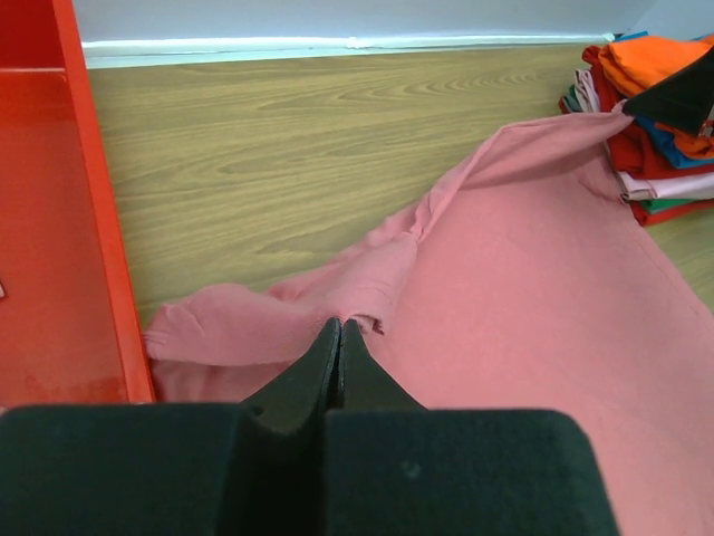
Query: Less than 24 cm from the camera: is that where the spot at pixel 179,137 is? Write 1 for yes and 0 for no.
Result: 0
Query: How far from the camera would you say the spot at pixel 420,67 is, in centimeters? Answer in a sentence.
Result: In this image, the depth of the spot at pixel 420,67 is roughly 58 cm.
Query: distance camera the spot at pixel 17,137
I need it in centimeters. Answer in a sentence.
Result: The spot at pixel 17,137 lies at roughly 37 cm from the camera.
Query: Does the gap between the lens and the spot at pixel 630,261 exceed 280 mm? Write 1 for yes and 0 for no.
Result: 1
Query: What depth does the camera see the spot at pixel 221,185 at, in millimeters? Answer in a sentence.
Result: The spot at pixel 221,185 is at a depth of 416 mm.
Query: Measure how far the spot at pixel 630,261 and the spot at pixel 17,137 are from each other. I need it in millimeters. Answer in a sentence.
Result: The 3D distance between the spot at pixel 630,261 and the spot at pixel 17,137 comes to 663 mm.
